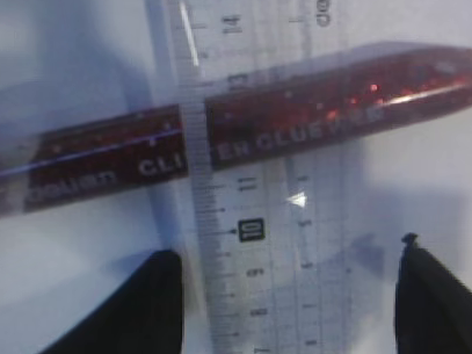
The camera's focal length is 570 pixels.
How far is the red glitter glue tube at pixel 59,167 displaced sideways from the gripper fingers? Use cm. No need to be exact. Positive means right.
-4
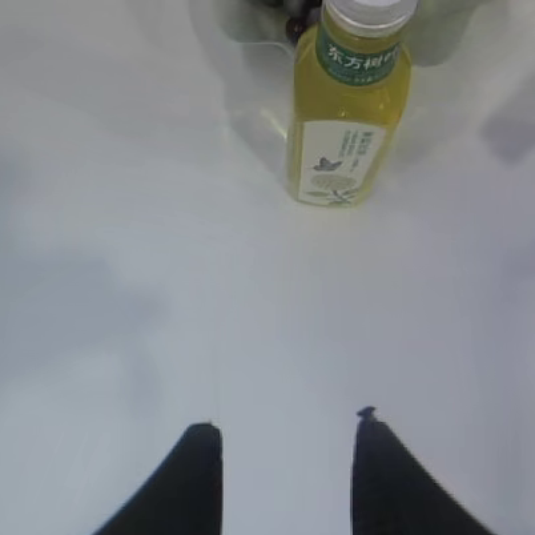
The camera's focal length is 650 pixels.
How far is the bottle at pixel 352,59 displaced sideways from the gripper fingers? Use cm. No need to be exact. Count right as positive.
3
